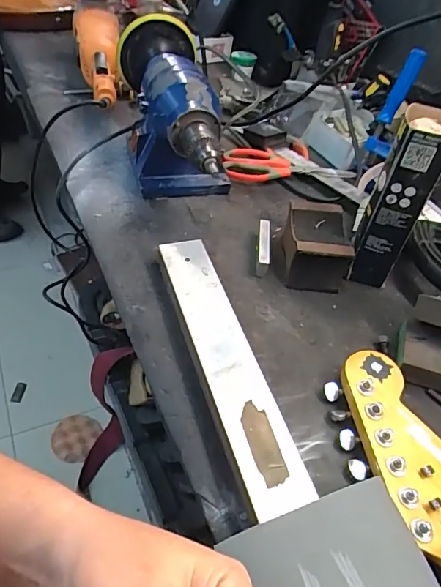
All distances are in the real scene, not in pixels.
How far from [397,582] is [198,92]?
1.701 ft

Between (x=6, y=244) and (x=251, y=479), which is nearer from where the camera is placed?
(x=251, y=479)

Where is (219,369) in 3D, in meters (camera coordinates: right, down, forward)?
(-0.001, 0.069, 0.406)

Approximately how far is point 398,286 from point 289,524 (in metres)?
0.34

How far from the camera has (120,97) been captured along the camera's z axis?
0.81 meters

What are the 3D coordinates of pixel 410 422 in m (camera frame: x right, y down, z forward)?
(0.164, 0.112, 0.389)

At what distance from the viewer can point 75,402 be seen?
4.382 feet

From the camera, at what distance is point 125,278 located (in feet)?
1.66

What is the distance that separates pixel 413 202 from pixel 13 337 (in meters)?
1.34

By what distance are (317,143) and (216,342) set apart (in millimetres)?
469

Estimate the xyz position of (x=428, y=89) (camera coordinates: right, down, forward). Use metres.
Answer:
(0.340, -0.333, 0.735)

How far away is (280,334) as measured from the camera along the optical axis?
47.8cm

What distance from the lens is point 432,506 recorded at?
34.1 centimetres

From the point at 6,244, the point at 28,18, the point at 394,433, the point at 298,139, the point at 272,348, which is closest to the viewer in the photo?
the point at 394,433

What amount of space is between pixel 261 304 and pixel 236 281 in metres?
0.04

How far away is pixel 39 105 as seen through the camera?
786 mm

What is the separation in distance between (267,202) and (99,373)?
1.536ft

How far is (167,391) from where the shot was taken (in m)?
0.42

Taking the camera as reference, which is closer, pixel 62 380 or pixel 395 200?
pixel 395 200

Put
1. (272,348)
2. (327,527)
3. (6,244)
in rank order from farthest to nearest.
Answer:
(6,244) > (272,348) > (327,527)

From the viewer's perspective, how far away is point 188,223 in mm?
582

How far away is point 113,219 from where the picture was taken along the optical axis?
0.58 metres

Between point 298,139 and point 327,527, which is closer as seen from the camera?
point 327,527
